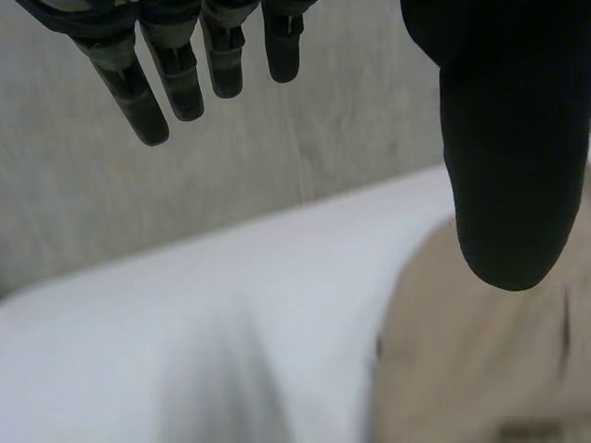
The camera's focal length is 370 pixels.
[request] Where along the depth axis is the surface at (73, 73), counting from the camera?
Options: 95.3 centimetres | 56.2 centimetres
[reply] 56.2 centimetres
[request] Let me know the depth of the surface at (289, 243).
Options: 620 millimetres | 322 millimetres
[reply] 620 millimetres
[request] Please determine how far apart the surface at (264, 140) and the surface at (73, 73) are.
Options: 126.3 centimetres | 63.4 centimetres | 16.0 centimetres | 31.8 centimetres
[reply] 31.8 centimetres
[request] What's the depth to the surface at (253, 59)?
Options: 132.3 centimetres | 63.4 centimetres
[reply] 63.4 centimetres
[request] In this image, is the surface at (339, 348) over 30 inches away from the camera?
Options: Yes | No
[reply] No
